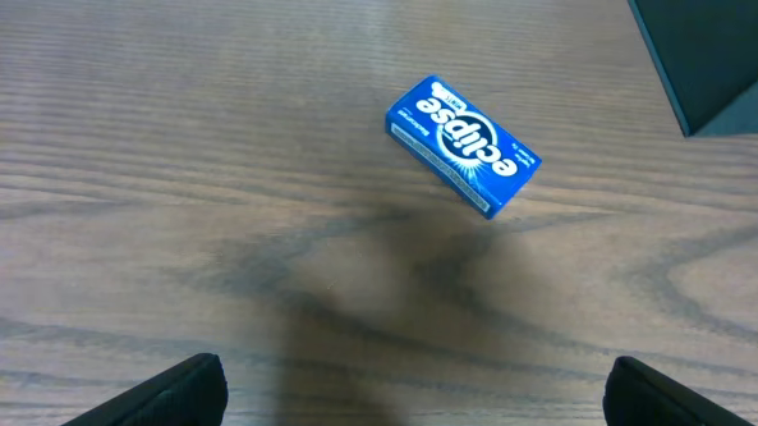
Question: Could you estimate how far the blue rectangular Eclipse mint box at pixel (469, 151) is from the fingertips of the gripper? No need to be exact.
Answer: 14 cm

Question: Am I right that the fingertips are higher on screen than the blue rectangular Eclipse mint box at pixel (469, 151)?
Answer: no

